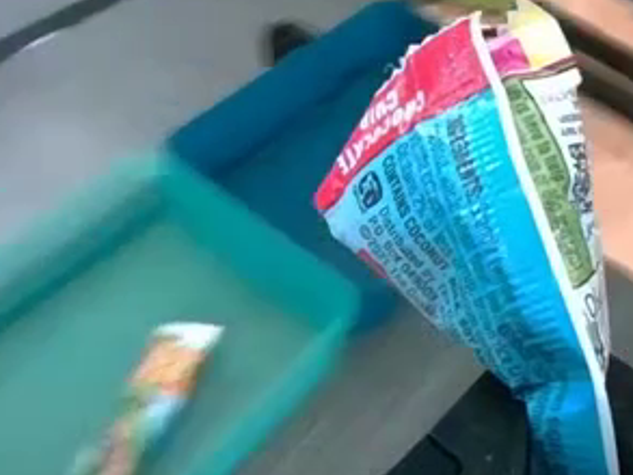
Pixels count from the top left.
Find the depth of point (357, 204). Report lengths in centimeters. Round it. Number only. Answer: 9
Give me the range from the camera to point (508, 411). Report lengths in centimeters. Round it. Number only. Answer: 8
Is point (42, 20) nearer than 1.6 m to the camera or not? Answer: No
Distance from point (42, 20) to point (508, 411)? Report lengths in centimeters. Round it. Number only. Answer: 213
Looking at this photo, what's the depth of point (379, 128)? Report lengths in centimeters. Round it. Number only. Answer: 8
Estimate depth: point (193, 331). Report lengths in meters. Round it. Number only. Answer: 0.47
